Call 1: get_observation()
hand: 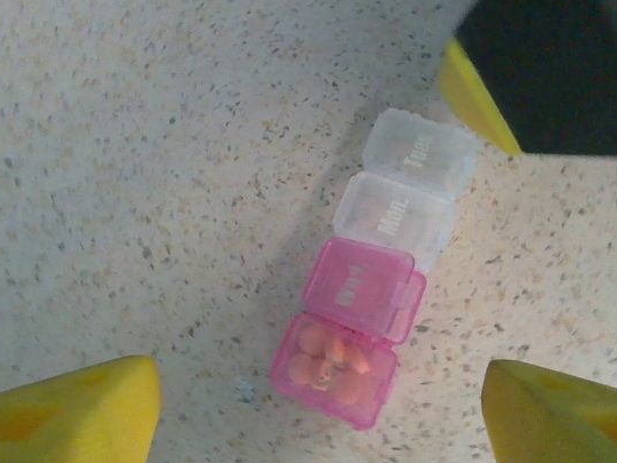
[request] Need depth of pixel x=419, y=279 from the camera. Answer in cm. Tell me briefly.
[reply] The camera is 16.3 cm from pixel x=419, y=279.
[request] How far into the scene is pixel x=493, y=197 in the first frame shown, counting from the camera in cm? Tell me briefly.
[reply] Around 18.5 cm.
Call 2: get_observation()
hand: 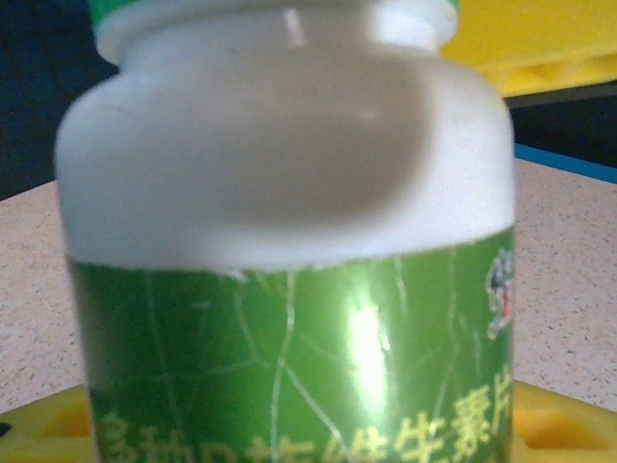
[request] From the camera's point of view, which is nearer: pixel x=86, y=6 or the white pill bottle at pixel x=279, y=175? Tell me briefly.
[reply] The closer one is the white pill bottle at pixel x=279, y=175.
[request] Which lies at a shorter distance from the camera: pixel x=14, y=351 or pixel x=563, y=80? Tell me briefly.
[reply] pixel x=563, y=80
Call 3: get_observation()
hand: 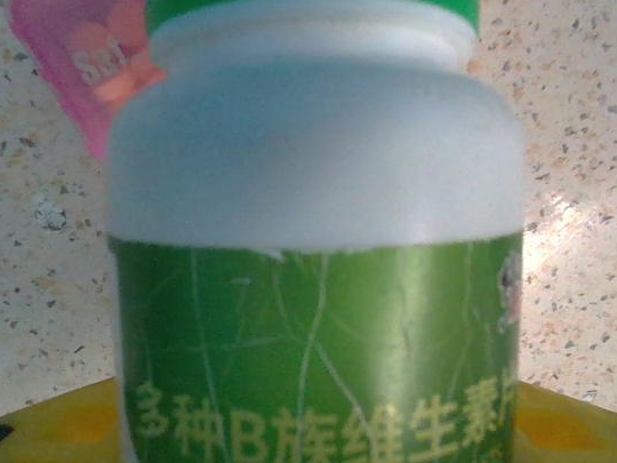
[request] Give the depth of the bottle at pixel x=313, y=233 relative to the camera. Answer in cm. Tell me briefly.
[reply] Estimated at 4.4 cm.
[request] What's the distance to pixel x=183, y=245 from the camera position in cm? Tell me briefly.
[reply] Maybe 4.6 cm.
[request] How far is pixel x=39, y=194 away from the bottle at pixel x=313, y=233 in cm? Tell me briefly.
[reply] About 10.4 cm.
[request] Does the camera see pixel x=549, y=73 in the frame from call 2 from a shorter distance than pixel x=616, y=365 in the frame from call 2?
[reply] Yes
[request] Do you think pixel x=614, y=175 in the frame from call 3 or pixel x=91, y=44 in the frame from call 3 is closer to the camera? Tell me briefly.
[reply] That would be pixel x=91, y=44 in the frame from call 3.
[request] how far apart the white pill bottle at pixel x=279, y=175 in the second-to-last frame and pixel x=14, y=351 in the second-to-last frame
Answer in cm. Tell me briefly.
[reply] It's about 36.1 cm.
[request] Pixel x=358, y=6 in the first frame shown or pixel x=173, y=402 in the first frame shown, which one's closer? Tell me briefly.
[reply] Pixel x=173, y=402 in the first frame shown, by the look of it.
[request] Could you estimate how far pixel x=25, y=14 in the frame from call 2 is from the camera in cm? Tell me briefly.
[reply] About 45.5 cm from the camera.
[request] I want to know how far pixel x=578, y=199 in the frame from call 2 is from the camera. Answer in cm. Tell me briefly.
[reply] Its depth is about 47.5 cm.
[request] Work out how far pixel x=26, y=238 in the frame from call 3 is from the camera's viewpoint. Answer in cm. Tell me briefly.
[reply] Pixel x=26, y=238 in the frame from call 3 sits about 11.9 cm away.
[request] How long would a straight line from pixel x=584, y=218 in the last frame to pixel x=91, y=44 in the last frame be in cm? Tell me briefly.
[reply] 14.2 cm
